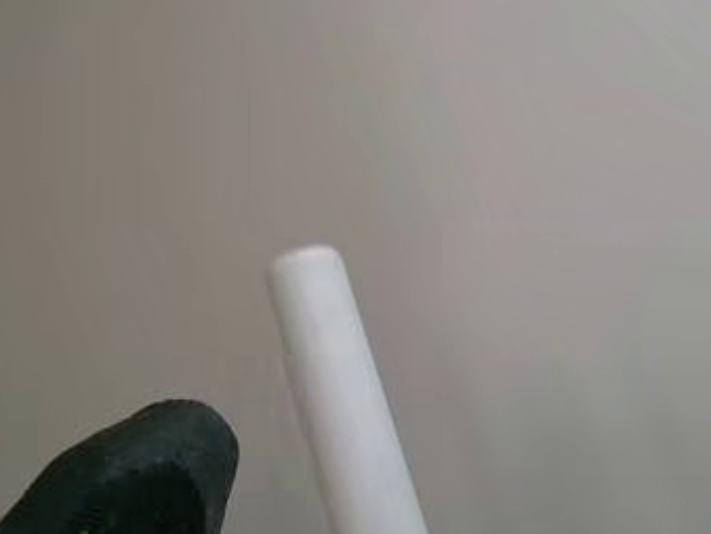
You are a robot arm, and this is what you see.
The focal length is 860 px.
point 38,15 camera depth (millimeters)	840
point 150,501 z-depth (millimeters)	75
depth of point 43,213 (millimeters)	829
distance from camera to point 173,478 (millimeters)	80
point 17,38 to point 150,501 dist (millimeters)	855
